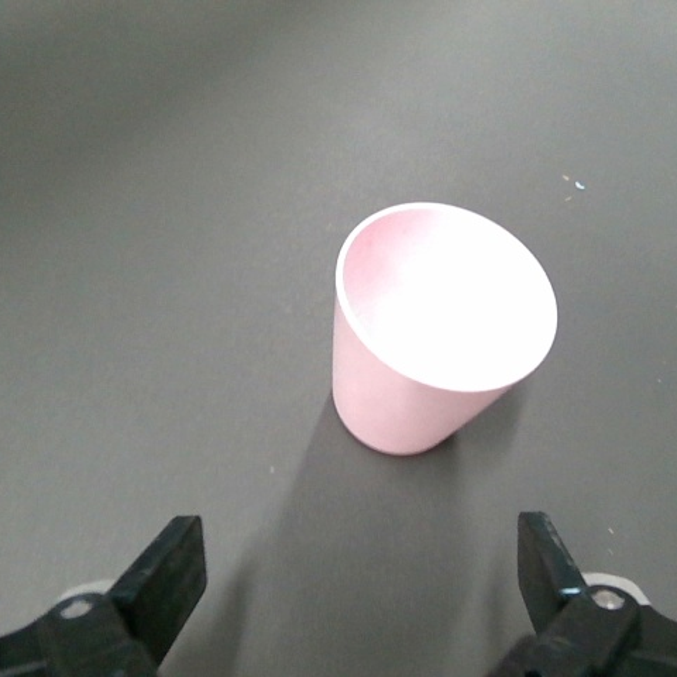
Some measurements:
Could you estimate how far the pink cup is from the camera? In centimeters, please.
23.3 centimetres

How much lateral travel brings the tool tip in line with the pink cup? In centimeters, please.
right by 3.0 centimetres

